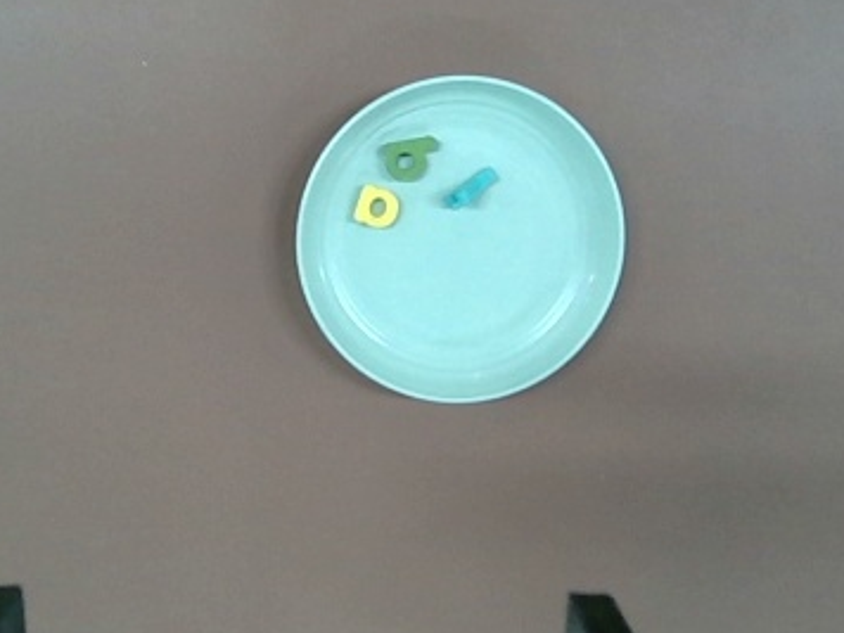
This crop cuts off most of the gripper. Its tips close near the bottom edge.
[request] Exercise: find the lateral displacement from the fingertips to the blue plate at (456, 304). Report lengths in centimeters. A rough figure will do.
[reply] Right 7 cm.
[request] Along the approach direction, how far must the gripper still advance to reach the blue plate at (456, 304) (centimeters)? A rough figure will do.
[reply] 42 cm.
